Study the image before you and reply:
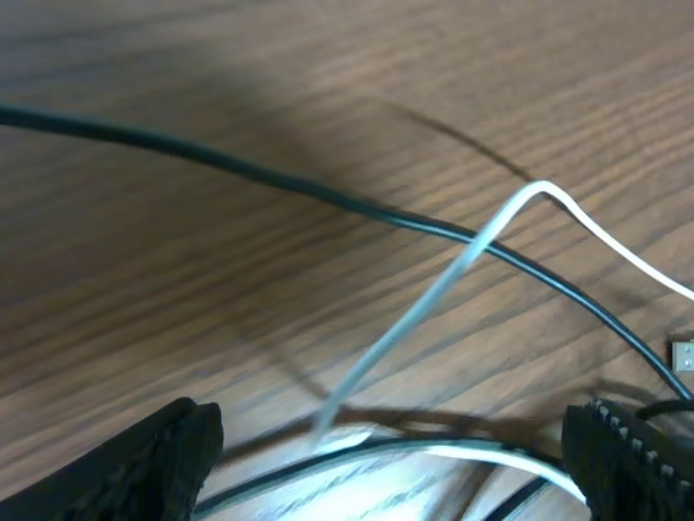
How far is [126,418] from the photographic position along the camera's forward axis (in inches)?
5.76

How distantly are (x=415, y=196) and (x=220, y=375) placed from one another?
90 mm

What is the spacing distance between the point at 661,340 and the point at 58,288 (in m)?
0.22

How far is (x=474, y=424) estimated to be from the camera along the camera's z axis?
0.17 metres

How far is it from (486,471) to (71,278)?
151mm

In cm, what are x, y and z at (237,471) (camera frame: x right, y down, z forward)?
(-3.4, 6.6, 15.0)

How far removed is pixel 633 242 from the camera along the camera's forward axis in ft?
0.62

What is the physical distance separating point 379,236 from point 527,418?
8.8 centimetres

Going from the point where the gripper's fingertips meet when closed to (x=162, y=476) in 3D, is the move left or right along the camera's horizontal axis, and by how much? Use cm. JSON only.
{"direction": "left", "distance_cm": 4.0}

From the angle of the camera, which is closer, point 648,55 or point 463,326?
point 463,326

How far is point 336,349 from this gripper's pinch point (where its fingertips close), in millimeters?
67

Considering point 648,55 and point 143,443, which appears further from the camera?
point 648,55

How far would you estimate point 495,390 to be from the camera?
0.17 m

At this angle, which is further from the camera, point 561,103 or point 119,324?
point 561,103

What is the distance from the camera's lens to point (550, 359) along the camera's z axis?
0.576 feet

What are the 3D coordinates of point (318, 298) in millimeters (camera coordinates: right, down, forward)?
(-9, 13, 161)

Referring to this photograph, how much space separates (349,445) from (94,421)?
0.08 metres

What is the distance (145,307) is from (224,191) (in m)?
0.04

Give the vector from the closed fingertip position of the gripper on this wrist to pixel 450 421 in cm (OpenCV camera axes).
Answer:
(2.8, 2.4, 7.0)

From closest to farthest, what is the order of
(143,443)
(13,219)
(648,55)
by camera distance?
(143,443), (13,219), (648,55)

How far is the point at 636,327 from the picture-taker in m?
0.18

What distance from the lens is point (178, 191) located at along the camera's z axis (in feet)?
0.51

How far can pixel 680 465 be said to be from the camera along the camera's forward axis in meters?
0.06

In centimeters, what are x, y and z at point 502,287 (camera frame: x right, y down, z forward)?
(6.0, 1.0, 17.5)

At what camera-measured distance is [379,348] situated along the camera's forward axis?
162mm

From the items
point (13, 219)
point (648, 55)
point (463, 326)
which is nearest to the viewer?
point (13, 219)

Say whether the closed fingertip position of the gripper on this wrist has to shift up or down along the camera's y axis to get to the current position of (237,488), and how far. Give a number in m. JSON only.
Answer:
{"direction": "down", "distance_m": 0.037}
